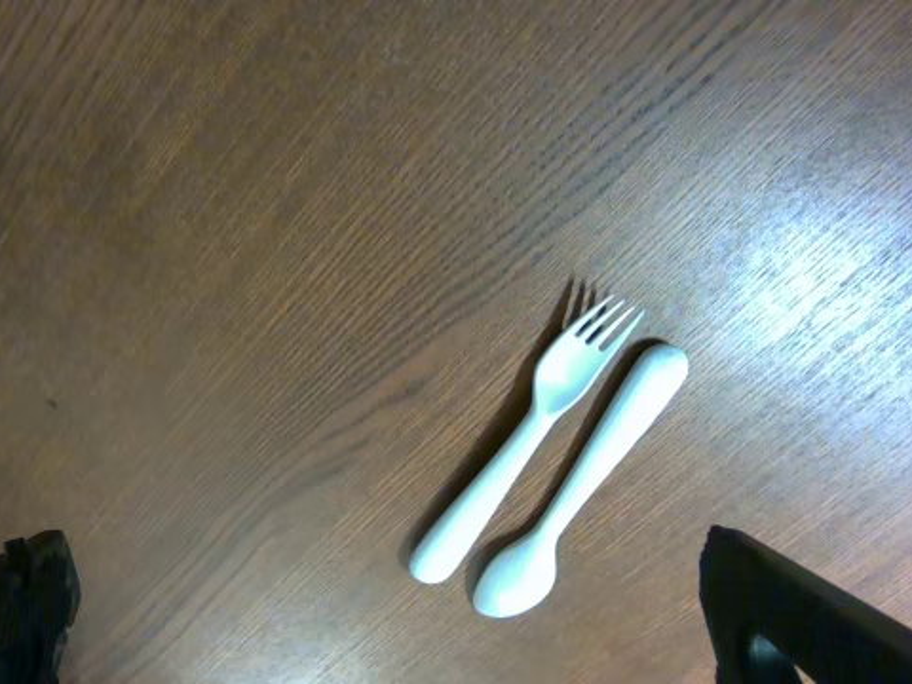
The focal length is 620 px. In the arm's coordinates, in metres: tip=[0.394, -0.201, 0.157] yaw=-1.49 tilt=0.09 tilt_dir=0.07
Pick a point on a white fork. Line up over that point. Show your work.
White fork: pixel (570, 367)
Going straight down, the gripper lands at: (374, 293)
Offset right in the picture ≈ 0.081 m
Offset up in the picture ≈ -0.031 m
Picture right, in the arm's axes = (cos(yaw), sin(yaw)) = (cos(-1.49), sin(-1.49)) = (0.081, -0.997)
Picture up, in the arm's axes = (-sin(yaw), cos(yaw)) = (0.997, 0.081)
Move = offset right * picture right + offset up * picture up = 0.081 * (0.081, -0.997) + (-0.031) * (0.997, 0.081) = (-0.024, -0.083) m
Target = tip + move = (0.394, -0.201) + (-0.024, -0.083) = (0.370, -0.284) m
Length of the move = sqrt((-0.024)^2 + (-0.083)^2) = 0.086 m
Already lined up (within 0.02 m)? 0.086 >= 0.02, so no
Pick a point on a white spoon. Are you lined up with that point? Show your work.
White spoon: pixel (519, 572)
Going straight down, the gripper lands at: (374, 293)
Offset right in the picture ≈ 0.069 m
Offset up in the picture ≈ -0.135 m
Picture right, in the arm's axes = (cos(yaw), sin(yaw)) = (cos(-1.49), sin(-1.49)) = (0.081, -0.997)
Picture up, in the arm's axes = (-sin(yaw), cos(yaw)) = (0.997, 0.081)
Move = offset right * picture right + offset up * picture up = 0.069 * (0.081, -0.997) + (-0.135) * (0.997, 0.081) = (-0.129, -0.080) m
Target = tip + move = (0.394, -0.201) + (-0.129, -0.080) = (0.265, -0.281) m
Length of the move = sqrt((-0.129)^2 + (-0.080)^2) = 0.152 m
Lined up (within 0.02 m)? 0.152 >= 0.02, so no
